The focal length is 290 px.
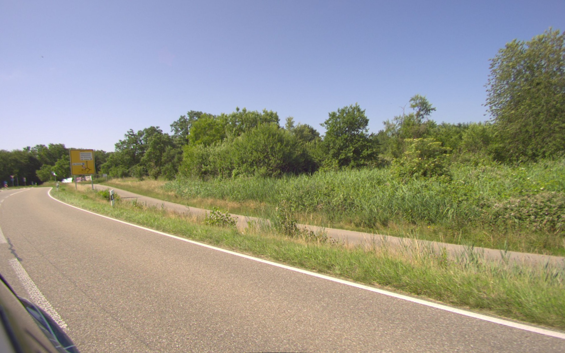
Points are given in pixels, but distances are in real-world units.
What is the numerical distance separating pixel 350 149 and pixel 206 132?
28.6 metres

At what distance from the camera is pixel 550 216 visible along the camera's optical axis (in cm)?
1016

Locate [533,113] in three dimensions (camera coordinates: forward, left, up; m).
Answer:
(26.82, -23.29, 5.53)

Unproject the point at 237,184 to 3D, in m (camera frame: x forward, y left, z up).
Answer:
(24.04, 3.36, -0.69)

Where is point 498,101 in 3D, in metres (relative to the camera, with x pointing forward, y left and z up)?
(30.23, -22.64, 7.45)

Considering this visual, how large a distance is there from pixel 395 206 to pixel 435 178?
3780 mm

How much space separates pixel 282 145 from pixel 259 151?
261 centimetres

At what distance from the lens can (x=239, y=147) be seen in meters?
27.9

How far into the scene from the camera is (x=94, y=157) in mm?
37633

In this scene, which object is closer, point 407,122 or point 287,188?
point 287,188

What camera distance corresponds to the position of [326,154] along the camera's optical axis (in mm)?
31902

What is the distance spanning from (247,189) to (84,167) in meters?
24.4

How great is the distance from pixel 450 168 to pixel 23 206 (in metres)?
23.7

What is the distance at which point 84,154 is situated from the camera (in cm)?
3493

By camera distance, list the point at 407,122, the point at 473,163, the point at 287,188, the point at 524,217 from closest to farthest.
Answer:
the point at 524,217 → the point at 287,188 → the point at 473,163 → the point at 407,122

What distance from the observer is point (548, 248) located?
32.4ft

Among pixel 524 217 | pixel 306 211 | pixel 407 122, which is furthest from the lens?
pixel 407 122

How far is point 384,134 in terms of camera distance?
1246 inches

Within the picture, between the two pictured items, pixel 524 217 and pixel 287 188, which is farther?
pixel 287 188

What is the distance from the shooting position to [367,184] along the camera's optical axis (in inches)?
712

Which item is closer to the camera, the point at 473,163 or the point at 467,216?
the point at 467,216

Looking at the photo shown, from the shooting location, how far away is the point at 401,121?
105 ft

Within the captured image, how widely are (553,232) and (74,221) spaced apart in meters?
16.3
